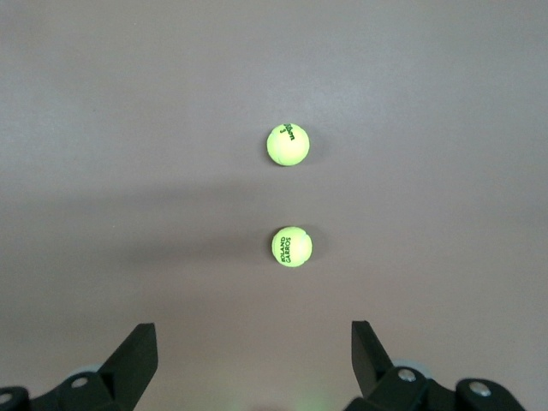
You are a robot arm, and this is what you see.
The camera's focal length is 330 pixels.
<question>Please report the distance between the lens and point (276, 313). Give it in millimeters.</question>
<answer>633 millimeters, roughly.</answer>
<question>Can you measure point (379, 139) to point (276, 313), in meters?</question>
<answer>Just about 0.371 meters.</answer>
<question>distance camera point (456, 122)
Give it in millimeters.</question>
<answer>Roughly 566 millimeters.</answer>
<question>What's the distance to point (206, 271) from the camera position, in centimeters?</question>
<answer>61.3 centimeters from the camera.</answer>
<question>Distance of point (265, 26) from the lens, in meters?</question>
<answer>0.530 meters from the camera.</answer>
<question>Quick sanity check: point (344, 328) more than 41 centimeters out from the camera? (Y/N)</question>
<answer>Y.</answer>
